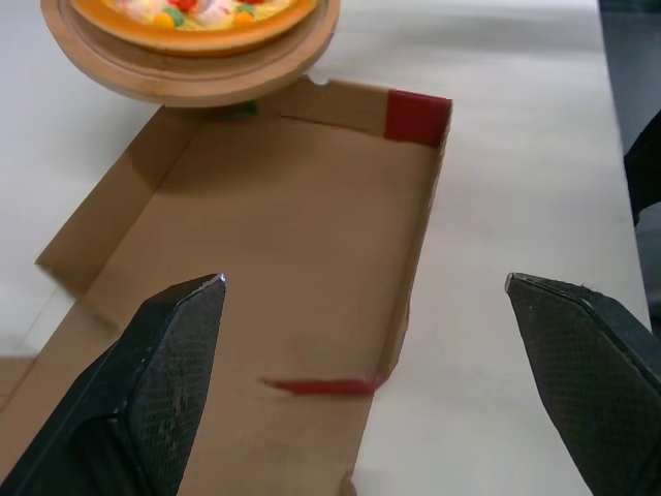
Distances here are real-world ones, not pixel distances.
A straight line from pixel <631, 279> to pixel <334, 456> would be twenty-two centimetres long.
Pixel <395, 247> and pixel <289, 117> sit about fifteen centimetres from each other.
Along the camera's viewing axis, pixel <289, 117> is thirty-five centimetres out.
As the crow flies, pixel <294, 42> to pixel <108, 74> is eleven centimetres.
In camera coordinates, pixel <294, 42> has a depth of twenty-six centimetres.
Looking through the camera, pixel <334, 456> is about twenty-two centimetres away.
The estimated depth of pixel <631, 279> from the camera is twenty-seven centimetres.
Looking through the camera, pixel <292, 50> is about twenty-five centimetres away.
